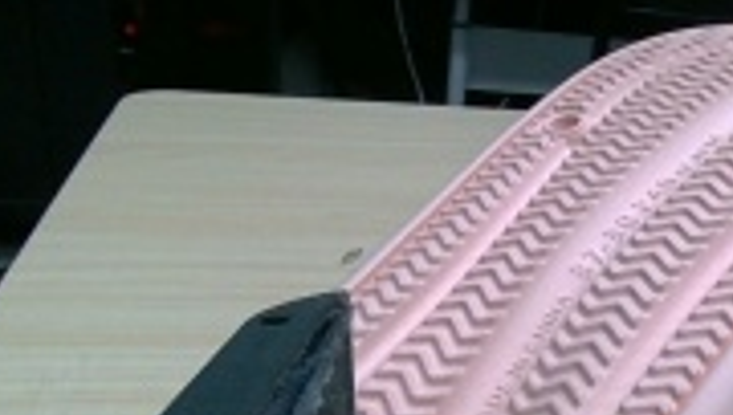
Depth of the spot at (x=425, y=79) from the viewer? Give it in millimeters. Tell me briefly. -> Around 2264 millimeters.
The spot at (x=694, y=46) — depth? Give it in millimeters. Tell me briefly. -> About 247 millimeters from the camera.
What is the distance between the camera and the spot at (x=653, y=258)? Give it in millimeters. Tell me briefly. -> It's roughly 175 millimeters from the lens.
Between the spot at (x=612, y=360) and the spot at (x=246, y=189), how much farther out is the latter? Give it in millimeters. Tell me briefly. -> It's 245 millimeters deeper.
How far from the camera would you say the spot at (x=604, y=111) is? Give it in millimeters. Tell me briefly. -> Depth: 230 millimeters.
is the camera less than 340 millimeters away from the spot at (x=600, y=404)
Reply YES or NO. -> YES
